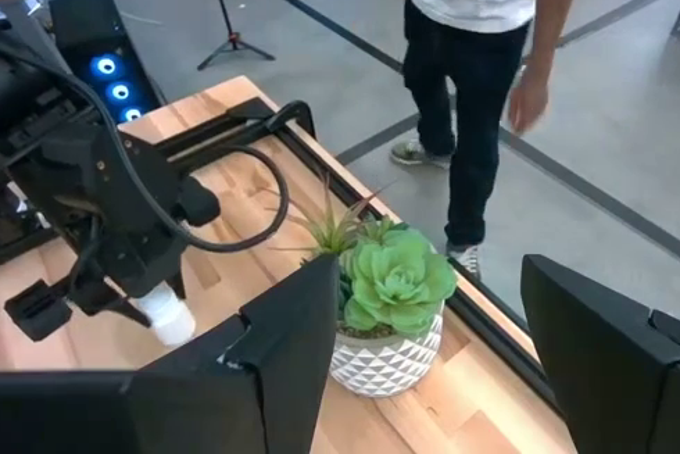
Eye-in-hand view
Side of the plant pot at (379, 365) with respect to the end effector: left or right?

left

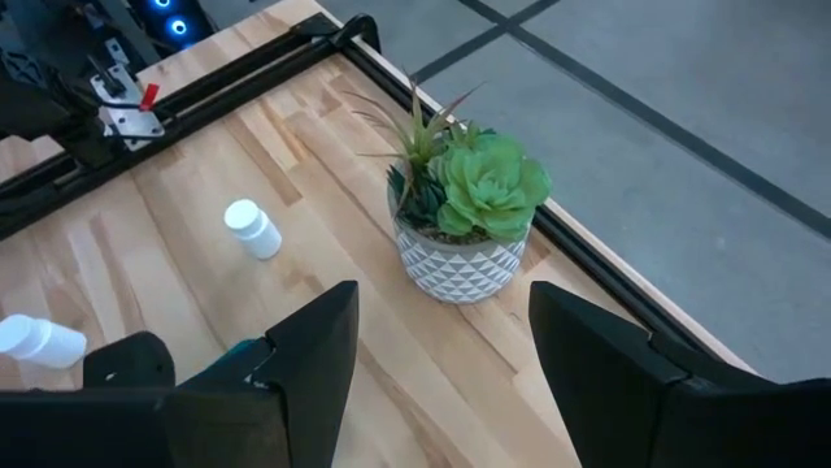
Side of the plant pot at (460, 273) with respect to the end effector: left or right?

right

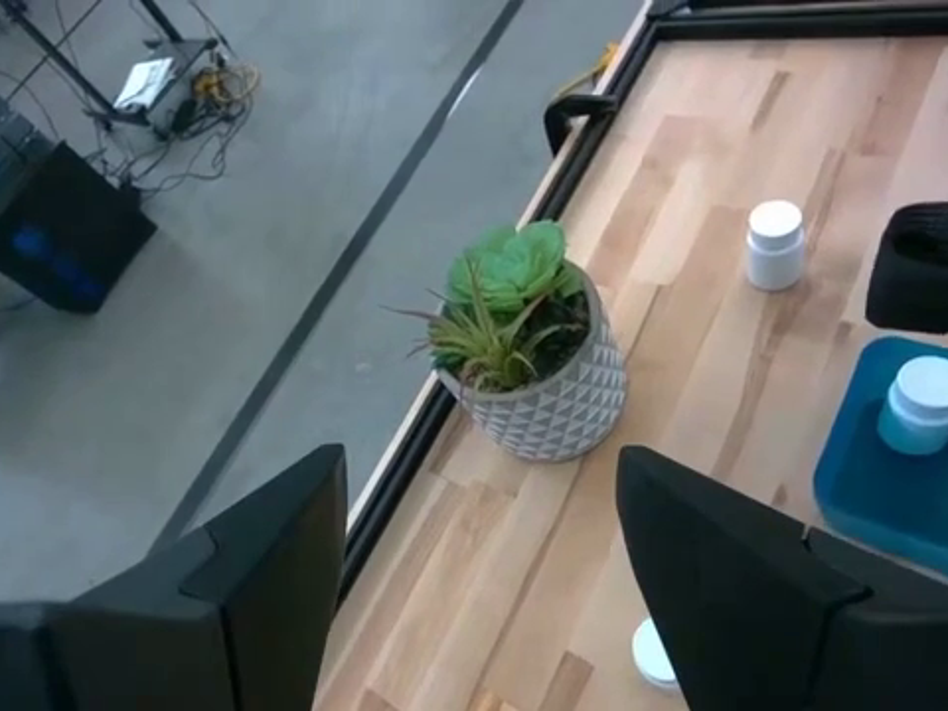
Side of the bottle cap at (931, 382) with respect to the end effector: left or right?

right

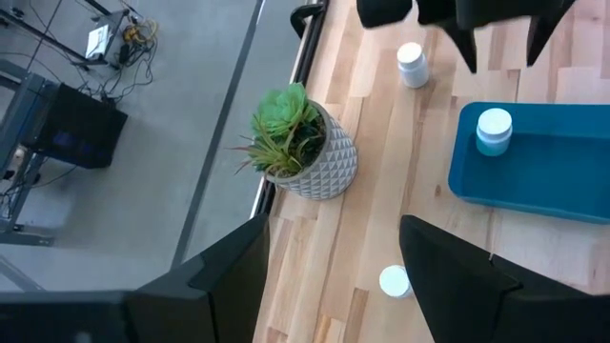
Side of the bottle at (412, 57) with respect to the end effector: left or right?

right

